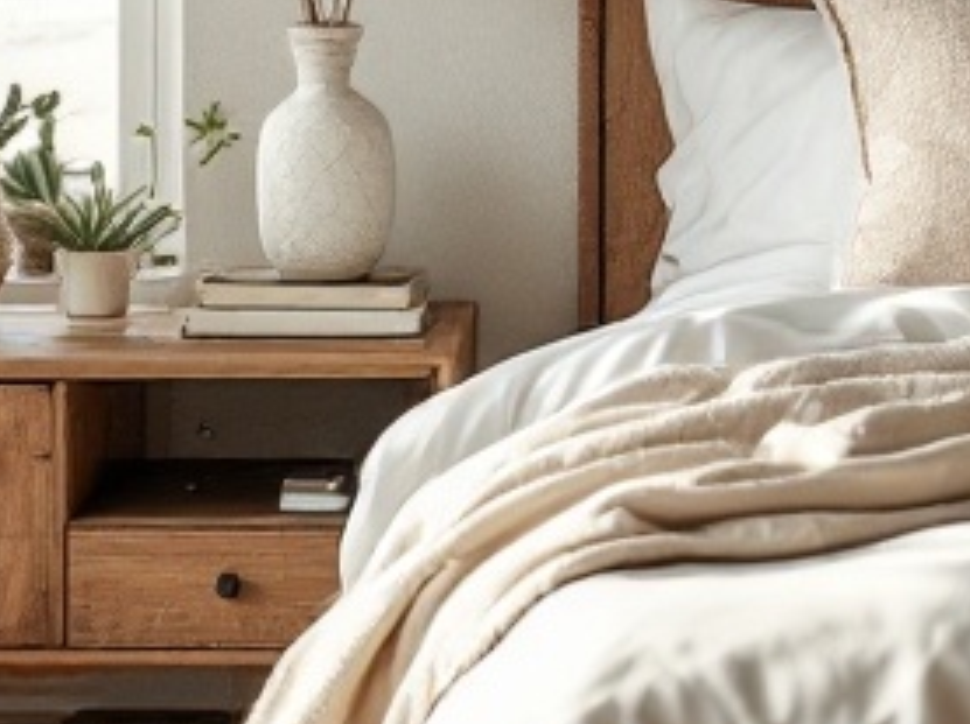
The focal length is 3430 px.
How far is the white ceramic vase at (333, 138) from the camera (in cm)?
402.3
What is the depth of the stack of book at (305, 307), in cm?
396.5
